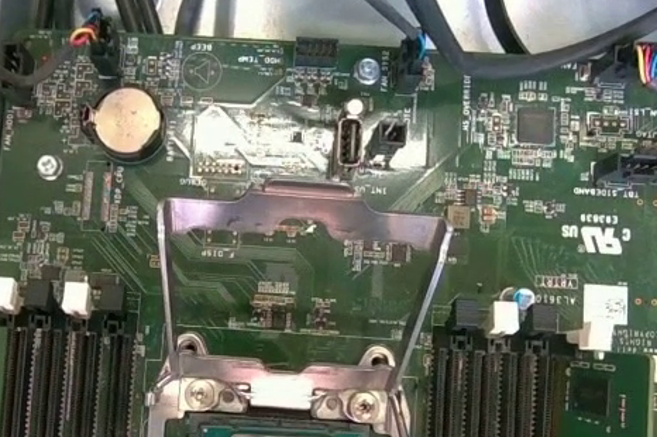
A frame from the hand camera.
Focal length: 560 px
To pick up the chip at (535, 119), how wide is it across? Looks like 1.1 centimetres.
